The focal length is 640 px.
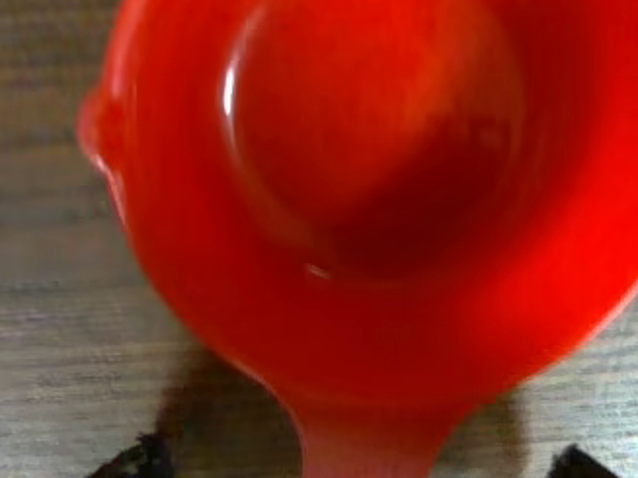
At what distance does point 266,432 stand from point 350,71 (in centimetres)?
5.5

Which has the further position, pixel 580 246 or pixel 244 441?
pixel 244 441

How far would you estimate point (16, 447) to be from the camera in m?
0.098

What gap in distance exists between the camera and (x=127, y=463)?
3.36 inches

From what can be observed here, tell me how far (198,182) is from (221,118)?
0.034 feet

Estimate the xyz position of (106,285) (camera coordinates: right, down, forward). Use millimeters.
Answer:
(-30, 7, 94)

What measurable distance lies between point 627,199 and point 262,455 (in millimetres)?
66

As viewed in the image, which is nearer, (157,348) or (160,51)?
(160,51)

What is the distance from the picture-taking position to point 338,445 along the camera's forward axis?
0.073 m

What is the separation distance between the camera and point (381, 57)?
0.085 metres

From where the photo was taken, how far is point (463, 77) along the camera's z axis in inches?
3.30

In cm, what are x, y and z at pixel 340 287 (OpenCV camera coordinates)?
(0.3, 0.7, 8.5)

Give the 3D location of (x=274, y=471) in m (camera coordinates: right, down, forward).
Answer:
(-0.007, 0.037, 0.100)

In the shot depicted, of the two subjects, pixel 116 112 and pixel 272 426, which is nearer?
pixel 116 112

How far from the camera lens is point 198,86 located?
0.079 metres

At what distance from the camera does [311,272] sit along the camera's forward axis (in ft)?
0.285

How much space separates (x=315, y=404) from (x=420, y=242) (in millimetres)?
28

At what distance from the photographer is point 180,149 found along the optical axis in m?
0.077

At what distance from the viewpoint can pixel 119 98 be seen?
6.6cm

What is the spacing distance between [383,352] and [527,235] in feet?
0.077

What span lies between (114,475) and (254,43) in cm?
5.8
